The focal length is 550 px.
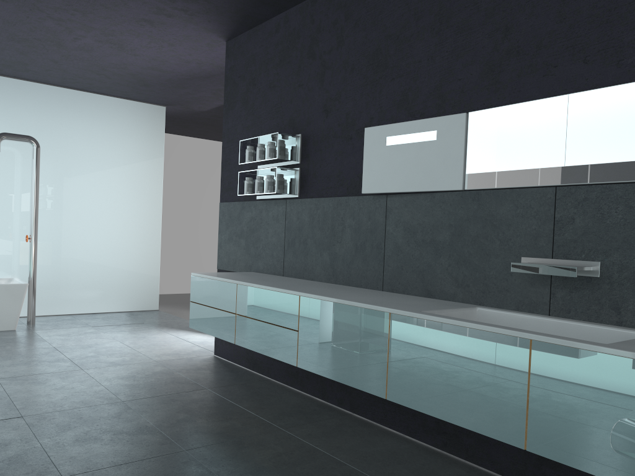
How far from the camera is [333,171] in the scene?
4955 millimetres

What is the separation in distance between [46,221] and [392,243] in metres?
6.87

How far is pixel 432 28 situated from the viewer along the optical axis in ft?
13.4

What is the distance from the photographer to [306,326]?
4003 mm

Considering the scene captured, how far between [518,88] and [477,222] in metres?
0.89

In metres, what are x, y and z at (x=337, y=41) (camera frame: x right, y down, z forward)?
(0.18, -1.88, 4.95)

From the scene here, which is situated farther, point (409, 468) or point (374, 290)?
point (374, 290)

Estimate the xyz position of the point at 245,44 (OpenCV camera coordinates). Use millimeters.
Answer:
(-812, -2326, 6234)

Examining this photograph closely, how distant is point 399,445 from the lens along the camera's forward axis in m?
4.01

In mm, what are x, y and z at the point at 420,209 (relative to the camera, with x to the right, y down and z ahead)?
(768, -301, 4113)

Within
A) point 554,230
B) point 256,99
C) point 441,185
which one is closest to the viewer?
point 554,230

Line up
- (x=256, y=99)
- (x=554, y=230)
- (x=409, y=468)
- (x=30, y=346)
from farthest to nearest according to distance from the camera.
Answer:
1. (x=30, y=346)
2. (x=256, y=99)
3. (x=409, y=468)
4. (x=554, y=230)

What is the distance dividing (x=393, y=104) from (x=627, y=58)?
177 centimetres

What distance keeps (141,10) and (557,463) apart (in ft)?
18.3

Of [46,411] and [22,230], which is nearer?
[46,411]

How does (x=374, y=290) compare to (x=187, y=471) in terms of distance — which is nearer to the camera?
(x=187, y=471)

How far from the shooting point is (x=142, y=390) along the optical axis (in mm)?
5106

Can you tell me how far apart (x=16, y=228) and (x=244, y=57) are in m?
5.02

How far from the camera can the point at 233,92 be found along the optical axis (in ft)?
21.1

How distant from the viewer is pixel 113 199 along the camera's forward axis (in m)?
9.63

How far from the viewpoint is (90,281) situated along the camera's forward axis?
373 inches

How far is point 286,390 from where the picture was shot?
5.33m

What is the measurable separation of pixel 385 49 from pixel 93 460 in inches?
146
